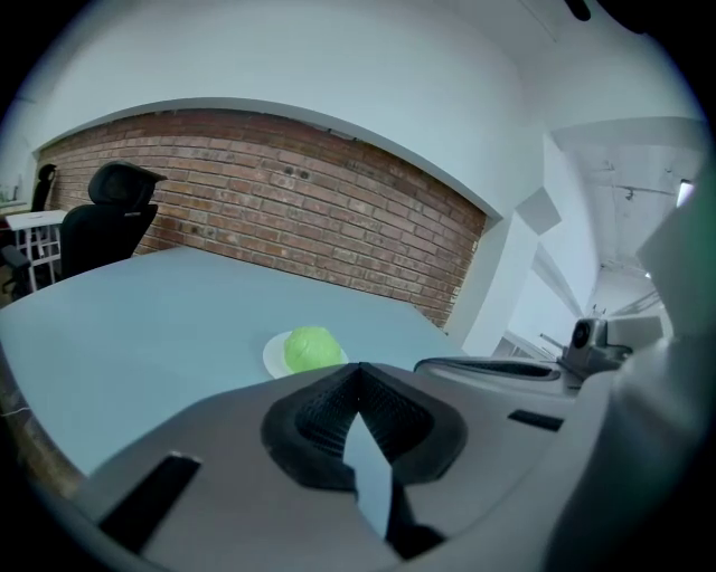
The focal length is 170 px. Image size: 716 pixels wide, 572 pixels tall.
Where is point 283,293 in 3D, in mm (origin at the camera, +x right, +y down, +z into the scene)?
(-237, 34, 511)

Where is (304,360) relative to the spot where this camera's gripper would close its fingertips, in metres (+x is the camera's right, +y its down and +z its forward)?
(-0.084, 0.059, 0.115)

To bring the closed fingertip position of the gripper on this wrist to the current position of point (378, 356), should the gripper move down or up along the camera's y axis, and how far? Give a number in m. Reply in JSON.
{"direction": "down", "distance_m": 0.113}

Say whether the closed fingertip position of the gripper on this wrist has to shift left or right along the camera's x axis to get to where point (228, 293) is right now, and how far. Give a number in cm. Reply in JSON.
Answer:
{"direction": "left", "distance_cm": 35.3}

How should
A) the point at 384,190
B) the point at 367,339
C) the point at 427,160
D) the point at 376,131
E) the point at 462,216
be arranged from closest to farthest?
the point at 367,339
the point at 376,131
the point at 427,160
the point at 384,190
the point at 462,216

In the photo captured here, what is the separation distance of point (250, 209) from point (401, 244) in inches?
27.50

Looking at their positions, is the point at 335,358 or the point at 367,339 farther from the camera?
the point at 367,339

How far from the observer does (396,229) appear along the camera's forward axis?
2.516 ft

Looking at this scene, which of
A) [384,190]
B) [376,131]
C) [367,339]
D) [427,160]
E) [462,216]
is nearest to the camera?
[367,339]

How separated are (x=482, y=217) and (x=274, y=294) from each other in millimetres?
1169

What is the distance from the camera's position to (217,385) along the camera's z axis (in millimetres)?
162

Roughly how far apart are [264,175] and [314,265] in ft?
1.46

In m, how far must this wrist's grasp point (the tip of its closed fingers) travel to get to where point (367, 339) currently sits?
0.32

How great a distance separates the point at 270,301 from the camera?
0.43m

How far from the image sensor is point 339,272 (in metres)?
0.77

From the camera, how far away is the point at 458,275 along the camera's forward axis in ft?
3.03

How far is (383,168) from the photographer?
0.67 meters

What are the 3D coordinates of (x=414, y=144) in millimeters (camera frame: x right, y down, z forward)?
(228, -556, 547)

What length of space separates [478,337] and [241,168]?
1485 mm

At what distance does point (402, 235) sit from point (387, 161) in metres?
0.35

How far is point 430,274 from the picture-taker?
0.88 metres

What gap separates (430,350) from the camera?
1.488 feet

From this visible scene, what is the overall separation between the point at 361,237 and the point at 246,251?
51.4cm

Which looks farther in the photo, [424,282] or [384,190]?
[424,282]

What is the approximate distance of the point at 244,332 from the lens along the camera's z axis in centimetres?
28.2

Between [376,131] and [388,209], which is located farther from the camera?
[388,209]

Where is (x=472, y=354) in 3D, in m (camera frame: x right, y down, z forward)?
(0.711, 0.449, 0.879)
